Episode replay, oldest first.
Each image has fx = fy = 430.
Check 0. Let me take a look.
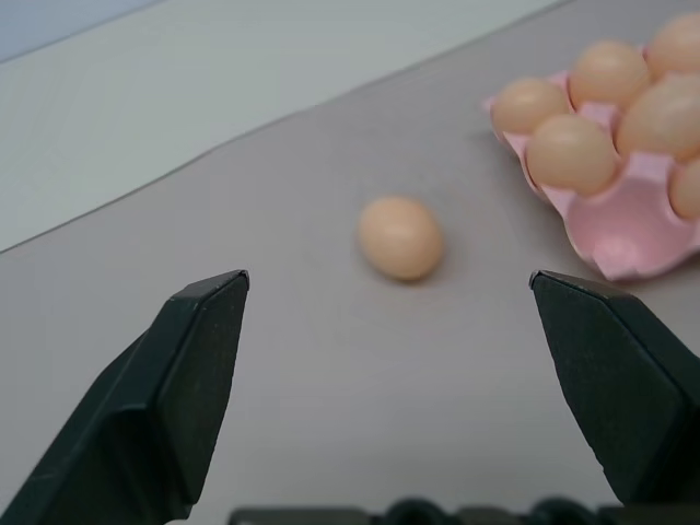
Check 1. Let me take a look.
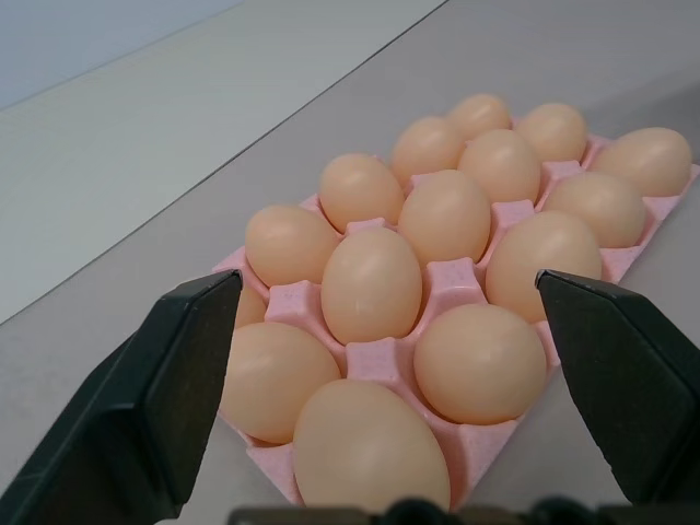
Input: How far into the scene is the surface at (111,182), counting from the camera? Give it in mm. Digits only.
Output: 332
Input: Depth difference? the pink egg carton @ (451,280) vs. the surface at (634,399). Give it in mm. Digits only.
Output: 90
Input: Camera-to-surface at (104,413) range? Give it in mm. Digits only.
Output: 57
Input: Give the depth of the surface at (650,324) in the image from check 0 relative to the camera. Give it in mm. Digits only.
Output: 71
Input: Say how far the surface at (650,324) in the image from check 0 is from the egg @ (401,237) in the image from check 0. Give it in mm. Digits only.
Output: 139
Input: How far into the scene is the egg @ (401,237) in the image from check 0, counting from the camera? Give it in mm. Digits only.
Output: 206
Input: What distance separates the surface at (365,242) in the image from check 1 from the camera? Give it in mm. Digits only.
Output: 162
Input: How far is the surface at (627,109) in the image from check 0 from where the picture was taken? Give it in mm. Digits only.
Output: 227
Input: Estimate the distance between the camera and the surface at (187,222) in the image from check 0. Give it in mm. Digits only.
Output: 287
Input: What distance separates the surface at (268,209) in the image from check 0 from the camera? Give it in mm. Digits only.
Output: 279
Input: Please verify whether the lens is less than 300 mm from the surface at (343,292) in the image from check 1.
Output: Yes
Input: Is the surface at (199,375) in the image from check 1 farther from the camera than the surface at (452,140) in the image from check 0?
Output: No
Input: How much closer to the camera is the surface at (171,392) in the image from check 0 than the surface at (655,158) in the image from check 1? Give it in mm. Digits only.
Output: 130
